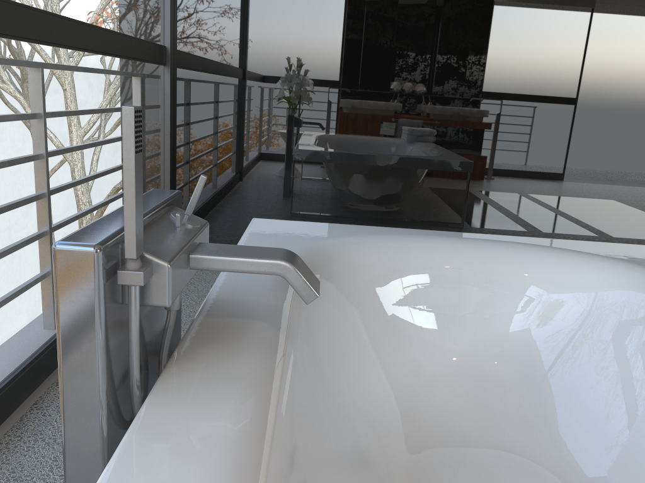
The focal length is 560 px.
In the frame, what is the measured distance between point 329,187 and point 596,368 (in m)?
1.74

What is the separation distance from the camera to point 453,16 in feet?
9.05

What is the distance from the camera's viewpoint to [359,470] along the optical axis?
3.93ft

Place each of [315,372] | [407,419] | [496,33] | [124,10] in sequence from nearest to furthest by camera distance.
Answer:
[315,372] < [407,419] < [496,33] < [124,10]

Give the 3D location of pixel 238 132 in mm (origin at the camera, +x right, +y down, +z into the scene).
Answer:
(-438, -540, 2906)

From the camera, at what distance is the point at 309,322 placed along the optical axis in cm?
128

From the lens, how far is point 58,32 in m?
1.65

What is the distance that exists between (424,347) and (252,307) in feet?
2.41

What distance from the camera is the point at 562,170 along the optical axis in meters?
2.94

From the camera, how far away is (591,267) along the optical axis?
1609mm

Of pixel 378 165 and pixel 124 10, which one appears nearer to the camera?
pixel 378 165

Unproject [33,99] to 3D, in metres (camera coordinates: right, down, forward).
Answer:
(-2.07, -0.98, 4.00)

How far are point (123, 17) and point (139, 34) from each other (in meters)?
0.24

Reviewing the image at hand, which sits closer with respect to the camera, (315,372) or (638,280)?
(315,372)

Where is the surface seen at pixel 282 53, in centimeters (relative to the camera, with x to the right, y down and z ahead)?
(-20, -92, 281)

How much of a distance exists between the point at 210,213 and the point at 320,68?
3.15 feet

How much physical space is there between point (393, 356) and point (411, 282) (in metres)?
0.22

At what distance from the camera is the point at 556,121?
288 centimetres

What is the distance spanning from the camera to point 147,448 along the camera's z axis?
64 cm

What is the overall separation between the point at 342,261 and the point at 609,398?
30.7 inches

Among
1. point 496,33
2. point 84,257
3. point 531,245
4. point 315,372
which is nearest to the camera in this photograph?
point 84,257

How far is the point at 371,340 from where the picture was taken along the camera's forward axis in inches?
61.5

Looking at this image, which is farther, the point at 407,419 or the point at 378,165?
the point at 378,165
